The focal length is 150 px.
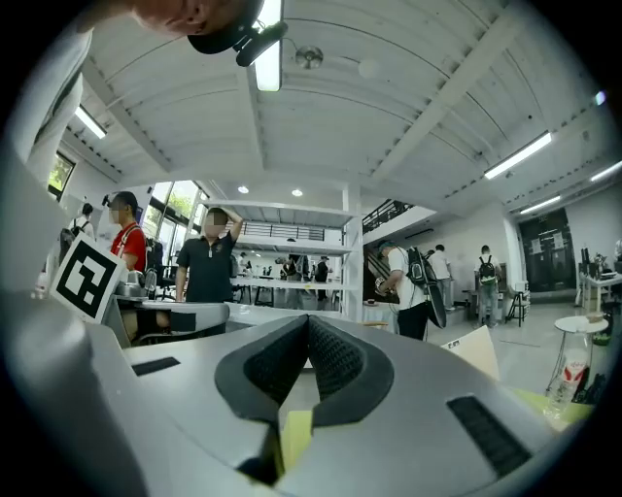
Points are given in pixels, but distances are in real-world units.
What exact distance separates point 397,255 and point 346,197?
1.314 m

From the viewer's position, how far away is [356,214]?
1.740 m

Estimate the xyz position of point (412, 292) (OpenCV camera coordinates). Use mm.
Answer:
(1009, 474, 1241)

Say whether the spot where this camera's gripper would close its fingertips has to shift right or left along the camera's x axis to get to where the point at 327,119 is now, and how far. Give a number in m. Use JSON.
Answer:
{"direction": "right", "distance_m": 0.209}

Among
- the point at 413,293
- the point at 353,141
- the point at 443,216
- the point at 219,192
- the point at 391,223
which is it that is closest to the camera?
the point at 413,293

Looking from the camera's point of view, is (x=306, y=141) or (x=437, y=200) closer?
(x=306, y=141)

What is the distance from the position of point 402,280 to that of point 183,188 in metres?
7.697

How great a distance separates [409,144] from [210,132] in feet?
9.030

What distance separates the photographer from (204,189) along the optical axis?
6231 millimetres

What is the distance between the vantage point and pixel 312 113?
54.99 inches

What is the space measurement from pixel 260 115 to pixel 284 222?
1.485 metres

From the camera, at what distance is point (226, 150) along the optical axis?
6.358ft

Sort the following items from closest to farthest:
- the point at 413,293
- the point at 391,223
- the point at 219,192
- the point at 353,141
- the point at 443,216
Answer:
the point at 413,293, the point at 353,141, the point at 443,216, the point at 391,223, the point at 219,192

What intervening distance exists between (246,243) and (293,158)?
1.593 m

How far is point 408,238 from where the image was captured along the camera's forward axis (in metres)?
4.913

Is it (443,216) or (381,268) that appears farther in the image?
(381,268)

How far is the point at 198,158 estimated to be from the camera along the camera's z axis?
6.606 feet

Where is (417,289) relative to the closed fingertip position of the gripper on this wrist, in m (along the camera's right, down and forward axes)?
(1.051, 0.387, 1.107)

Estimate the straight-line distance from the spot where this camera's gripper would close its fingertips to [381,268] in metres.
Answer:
5.948

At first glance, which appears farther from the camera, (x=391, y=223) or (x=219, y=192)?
(x=219, y=192)

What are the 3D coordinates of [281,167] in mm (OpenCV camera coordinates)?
(-495, -1310, 2274)

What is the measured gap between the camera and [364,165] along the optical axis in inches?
87.91

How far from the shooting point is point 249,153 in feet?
6.728

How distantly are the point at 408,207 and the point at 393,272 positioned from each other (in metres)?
4.274

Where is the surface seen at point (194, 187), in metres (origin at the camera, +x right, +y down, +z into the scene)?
(-5.427, -2.681, 5.539)

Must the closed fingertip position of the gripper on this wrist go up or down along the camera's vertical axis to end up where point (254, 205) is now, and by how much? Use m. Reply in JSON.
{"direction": "up", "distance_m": 0.506}

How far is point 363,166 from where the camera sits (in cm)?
225.7
